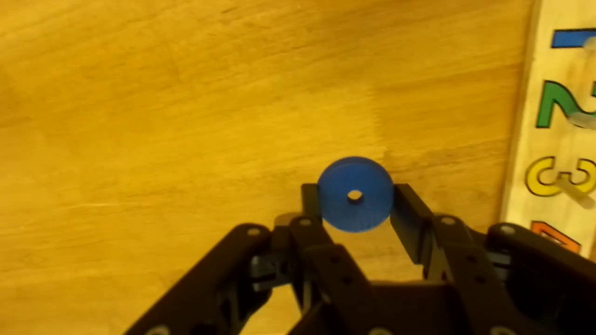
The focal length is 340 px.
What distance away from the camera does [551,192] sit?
0.22 meters

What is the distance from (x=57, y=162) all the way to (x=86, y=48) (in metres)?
0.11

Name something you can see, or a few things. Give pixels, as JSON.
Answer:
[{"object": "blue ring", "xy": [335, 205]}]

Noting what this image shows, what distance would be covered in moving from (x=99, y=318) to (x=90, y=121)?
0.700ft

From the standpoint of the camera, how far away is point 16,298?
374mm

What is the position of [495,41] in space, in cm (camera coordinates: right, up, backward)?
(12.0, 7.8, -20.8)

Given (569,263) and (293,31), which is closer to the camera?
(569,263)

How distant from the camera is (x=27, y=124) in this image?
296 millimetres

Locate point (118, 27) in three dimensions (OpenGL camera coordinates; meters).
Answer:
(-0.133, 0.104, -0.252)

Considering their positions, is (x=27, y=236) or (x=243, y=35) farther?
(x=27, y=236)

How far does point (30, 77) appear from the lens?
0.919 ft

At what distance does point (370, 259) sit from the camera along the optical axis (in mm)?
274

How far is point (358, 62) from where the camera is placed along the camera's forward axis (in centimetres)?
22.7

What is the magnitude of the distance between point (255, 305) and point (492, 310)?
0.236ft

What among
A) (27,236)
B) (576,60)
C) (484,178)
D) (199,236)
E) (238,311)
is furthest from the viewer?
(27,236)

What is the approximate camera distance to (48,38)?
26.5 cm

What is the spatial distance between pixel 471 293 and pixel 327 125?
0.17 m

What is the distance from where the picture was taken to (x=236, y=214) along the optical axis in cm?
28.3
